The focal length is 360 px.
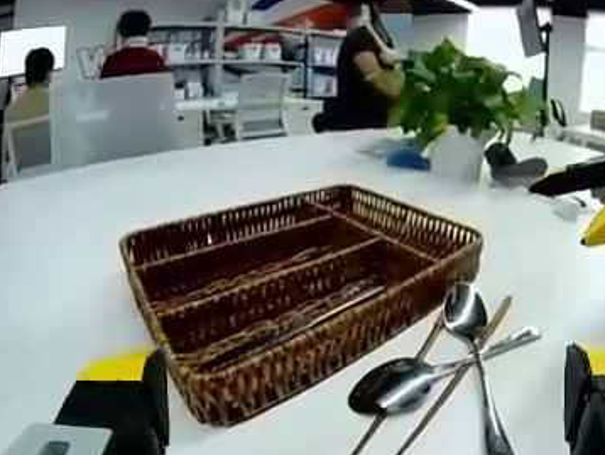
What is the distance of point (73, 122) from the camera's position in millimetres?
894

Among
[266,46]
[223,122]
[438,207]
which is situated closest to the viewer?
[438,207]

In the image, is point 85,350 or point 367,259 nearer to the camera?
point 85,350

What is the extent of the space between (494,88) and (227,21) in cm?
386.4

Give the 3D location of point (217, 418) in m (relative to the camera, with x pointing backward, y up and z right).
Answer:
(-0.213, -0.129, -0.061)

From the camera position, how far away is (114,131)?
98.0 centimetres

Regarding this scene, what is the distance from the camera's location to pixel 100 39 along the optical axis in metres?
3.321

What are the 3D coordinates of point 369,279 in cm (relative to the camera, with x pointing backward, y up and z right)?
(-38.4, -5.8, 7.2)

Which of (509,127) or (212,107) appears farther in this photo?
(212,107)

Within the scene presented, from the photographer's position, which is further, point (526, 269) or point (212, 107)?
point (212, 107)

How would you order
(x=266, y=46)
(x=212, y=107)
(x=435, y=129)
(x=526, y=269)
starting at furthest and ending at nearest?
(x=266, y=46), (x=212, y=107), (x=435, y=129), (x=526, y=269)

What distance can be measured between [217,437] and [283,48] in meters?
4.304

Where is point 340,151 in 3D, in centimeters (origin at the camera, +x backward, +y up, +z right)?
(-103.2, 22.4, 11.1)

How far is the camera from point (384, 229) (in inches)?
19.77

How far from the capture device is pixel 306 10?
4000 mm

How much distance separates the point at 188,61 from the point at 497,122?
3778 millimetres

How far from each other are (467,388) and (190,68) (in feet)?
13.716

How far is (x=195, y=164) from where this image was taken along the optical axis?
874mm

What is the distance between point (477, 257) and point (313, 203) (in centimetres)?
22.2

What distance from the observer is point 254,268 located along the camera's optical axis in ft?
1.315

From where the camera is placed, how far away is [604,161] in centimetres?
24.4

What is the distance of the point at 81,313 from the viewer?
32.1 cm

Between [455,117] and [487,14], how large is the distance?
4.828 metres
